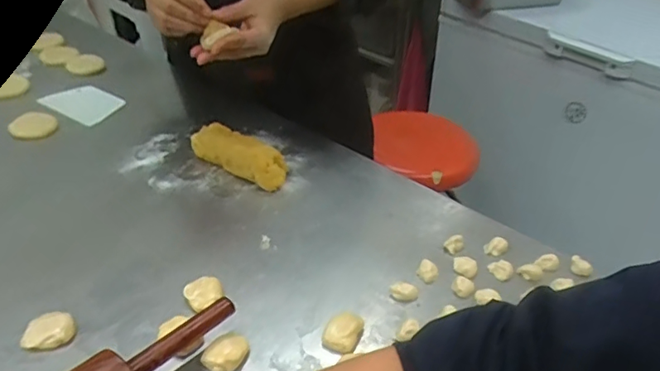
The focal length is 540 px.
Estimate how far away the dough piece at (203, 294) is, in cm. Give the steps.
Opposite edges: (187, 302), (221, 282)
True size ≈ 4.4 cm
Size in pixels = √((221 − 187)² + (302 − 282)²) = 39 px
Depth = focal length × true size / size in pixels = 540 × 4.4 / 39 = 60.9 cm
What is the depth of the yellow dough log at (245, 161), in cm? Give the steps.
Opposite edges: (192, 134), (286, 181)
True size ≈ 15.4 cm
Size in pixels = √((286 − 192)² + (181 − 134)²) = 105 px
Depth = focal length × true size / size in pixels = 540 × 15.4 / 105 = 79.2 cm
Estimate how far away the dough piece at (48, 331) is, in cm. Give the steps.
Opposite edges: (21, 337), (77, 328)
True size ≈ 5.7 cm
Size in pixels = √((77 − 21)² + (337 − 328)²) = 57 px
Depth = focal length × true size / size in pixels = 540 × 5.7 / 57 = 54.0 cm
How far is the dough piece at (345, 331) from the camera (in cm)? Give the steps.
Opposite edges: (351, 312), (334, 353)
True size ≈ 4.7 cm
Size in pixels = √((351 − 334)² + (353 − 312)²) = 44 px
Depth = focal length × true size / size in pixels = 540 × 4.7 / 44 = 57.7 cm
